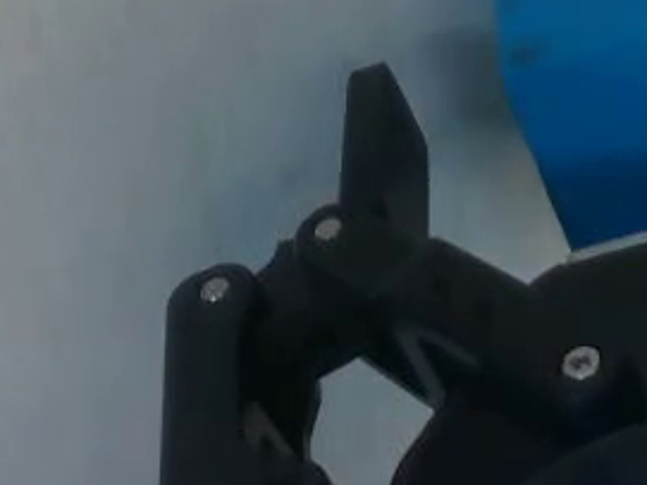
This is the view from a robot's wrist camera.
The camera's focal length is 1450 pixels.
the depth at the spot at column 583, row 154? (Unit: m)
around 0.215 metres
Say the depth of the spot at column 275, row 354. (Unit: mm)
around 185 millimetres
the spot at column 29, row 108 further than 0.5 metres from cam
nope
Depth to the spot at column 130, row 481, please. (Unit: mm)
around 357 millimetres
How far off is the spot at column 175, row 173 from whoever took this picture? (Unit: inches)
around 11.5 inches
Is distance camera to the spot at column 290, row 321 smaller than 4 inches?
nope
